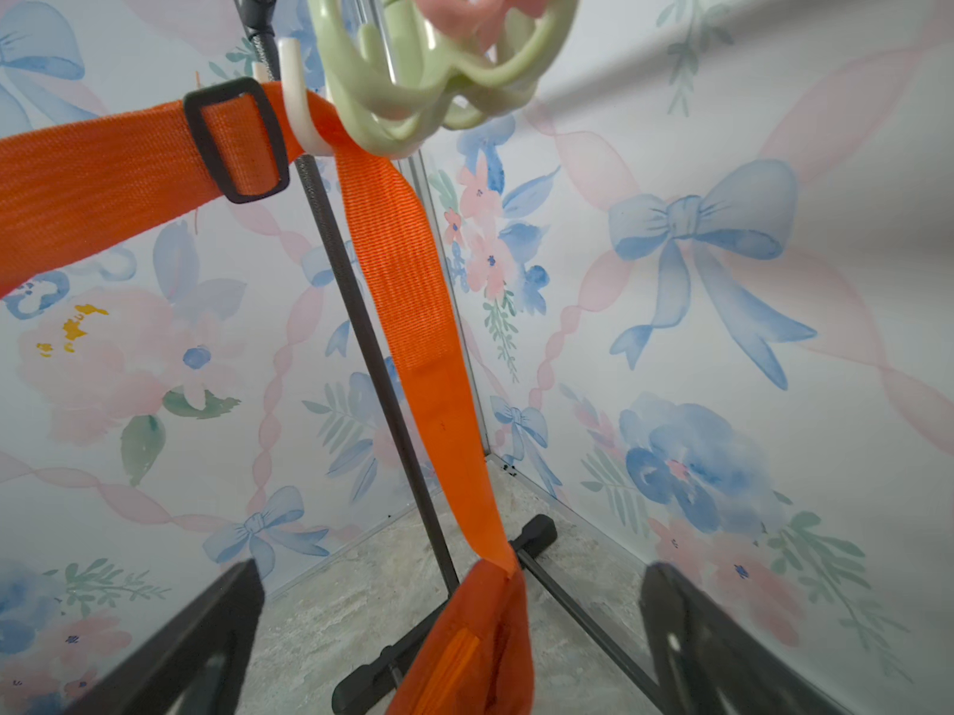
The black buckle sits 6.4 inches from the gripper's fingertips.
